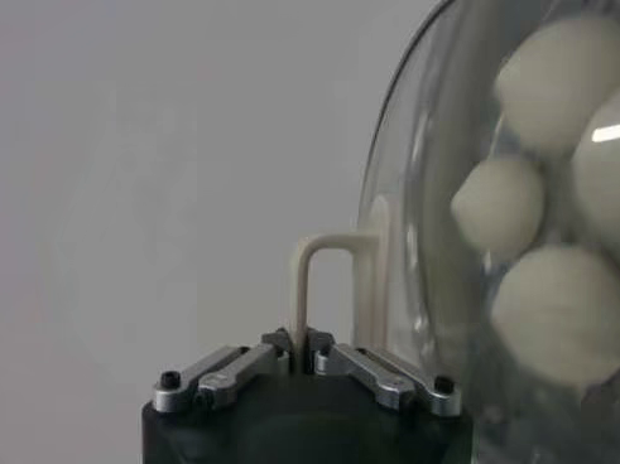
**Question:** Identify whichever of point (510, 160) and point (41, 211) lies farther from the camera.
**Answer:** Probably point (41, 211).

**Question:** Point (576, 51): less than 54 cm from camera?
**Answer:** yes

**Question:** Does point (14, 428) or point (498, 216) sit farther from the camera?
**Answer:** Point (14, 428), it's more distant.

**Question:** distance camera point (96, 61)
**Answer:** I'd estimate 53.4 cm.

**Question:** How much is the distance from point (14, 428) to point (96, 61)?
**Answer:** I get 51.5 cm.

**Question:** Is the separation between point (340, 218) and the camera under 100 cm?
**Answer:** yes

